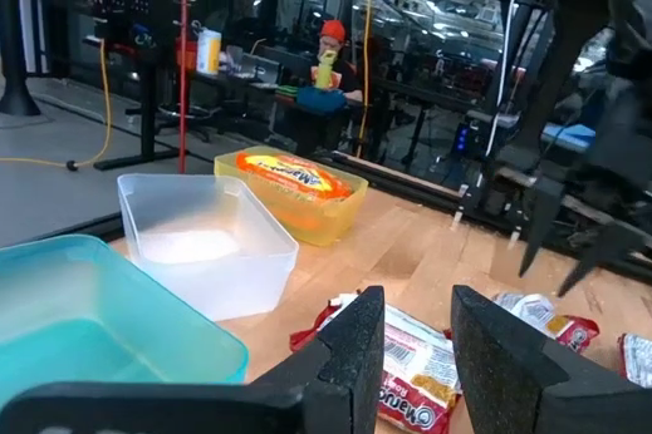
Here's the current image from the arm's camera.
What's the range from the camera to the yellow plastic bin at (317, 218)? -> 50.4 cm
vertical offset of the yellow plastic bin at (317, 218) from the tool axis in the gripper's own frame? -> down by 10.4 cm
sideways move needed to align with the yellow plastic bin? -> left by 8.7 cm
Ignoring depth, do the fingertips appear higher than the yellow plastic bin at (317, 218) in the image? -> no
